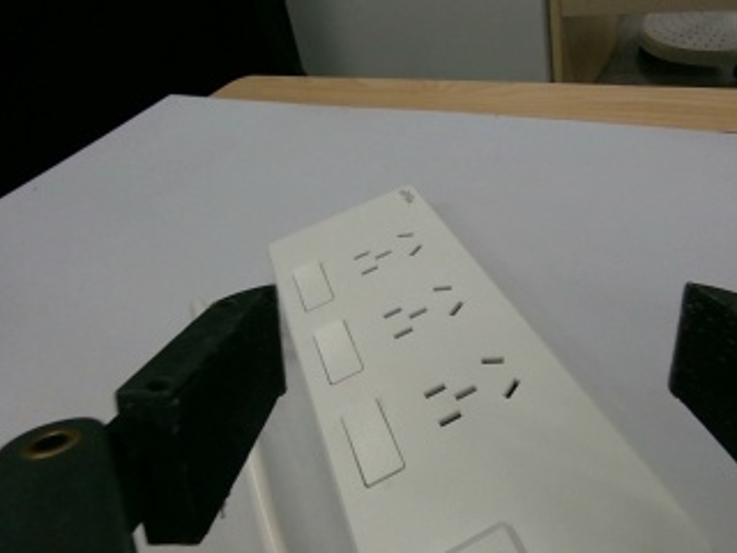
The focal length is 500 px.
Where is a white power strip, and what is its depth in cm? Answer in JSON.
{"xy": [482, 459], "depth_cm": 15.2}
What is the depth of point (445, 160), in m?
0.333
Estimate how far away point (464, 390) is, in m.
0.171
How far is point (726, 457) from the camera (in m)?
0.161
